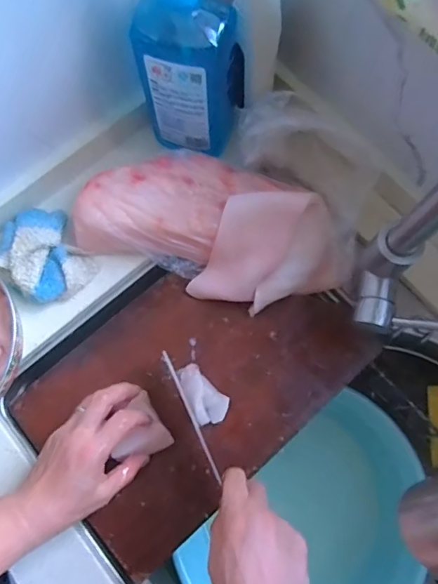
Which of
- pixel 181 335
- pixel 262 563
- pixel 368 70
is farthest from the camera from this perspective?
pixel 181 335

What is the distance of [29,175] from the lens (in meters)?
0.543

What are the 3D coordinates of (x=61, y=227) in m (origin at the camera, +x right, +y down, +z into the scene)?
(-0.187, -0.076, 0.539)

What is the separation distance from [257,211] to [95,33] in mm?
238

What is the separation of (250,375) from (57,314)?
0.235 m

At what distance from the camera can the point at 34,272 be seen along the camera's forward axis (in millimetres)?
507

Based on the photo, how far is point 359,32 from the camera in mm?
446

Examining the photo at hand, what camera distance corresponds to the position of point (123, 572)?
47.0 cm

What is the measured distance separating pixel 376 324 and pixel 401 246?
0.277ft

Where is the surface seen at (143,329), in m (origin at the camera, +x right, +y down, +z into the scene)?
(-0.090, 0.045, 0.543)

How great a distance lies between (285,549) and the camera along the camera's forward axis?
1.167 ft

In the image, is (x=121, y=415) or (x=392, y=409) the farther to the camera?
(x=392, y=409)

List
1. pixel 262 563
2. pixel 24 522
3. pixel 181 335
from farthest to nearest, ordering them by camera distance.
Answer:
pixel 181 335 > pixel 24 522 > pixel 262 563

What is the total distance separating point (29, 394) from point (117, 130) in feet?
1.082

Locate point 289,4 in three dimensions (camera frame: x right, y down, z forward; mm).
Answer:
(73, -297, 469)

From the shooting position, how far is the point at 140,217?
0.498 m

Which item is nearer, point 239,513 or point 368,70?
point 239,513

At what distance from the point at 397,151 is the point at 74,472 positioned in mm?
464

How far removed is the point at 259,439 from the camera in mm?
503

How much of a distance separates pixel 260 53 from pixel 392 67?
0.131m

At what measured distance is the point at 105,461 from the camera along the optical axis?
0.430m

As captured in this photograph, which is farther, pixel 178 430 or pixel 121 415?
pixel 178 430

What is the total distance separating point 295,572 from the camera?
348 millimetres
